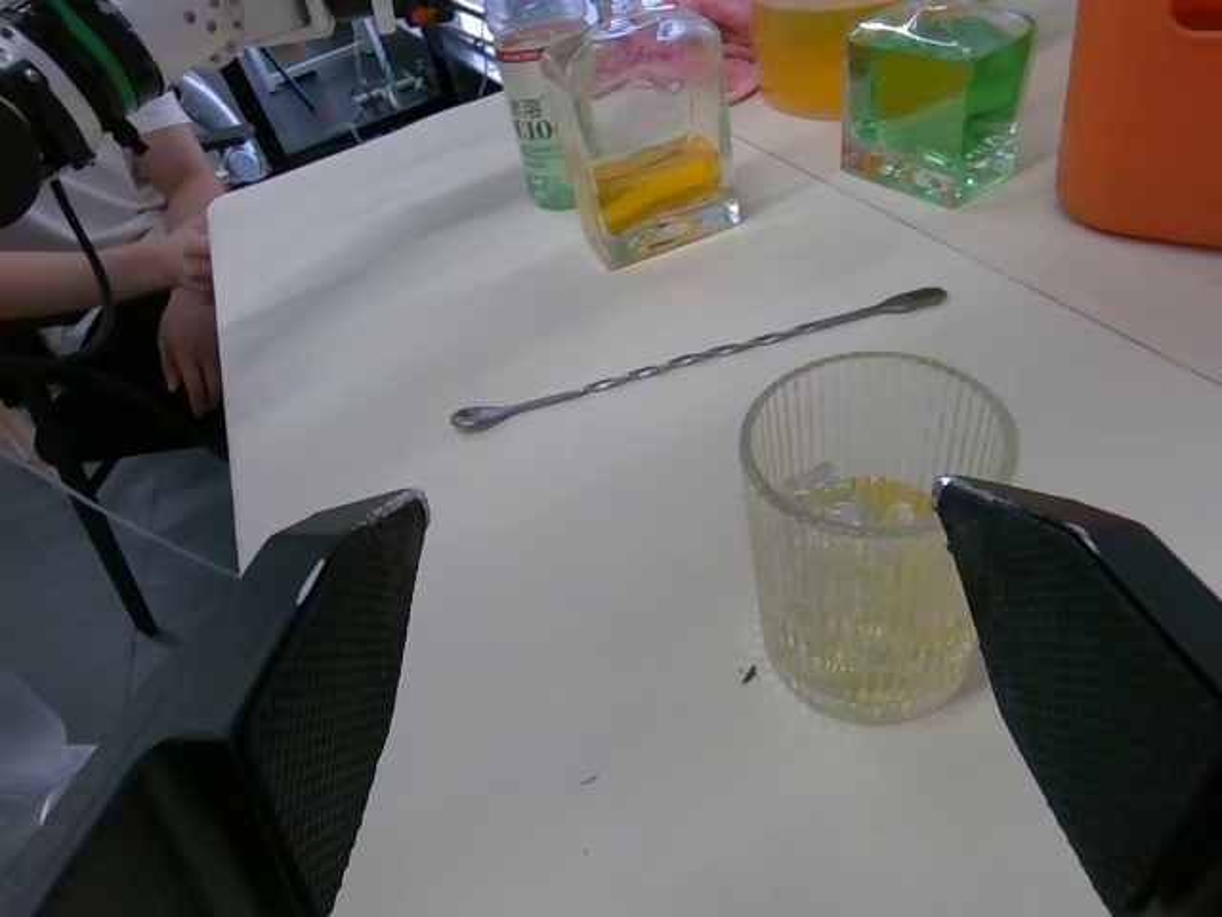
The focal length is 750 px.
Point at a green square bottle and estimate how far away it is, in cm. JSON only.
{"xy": [936, 67], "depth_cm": 38.5}
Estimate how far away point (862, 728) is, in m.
0.223
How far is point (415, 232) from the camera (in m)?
0.535
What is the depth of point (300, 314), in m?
0.483
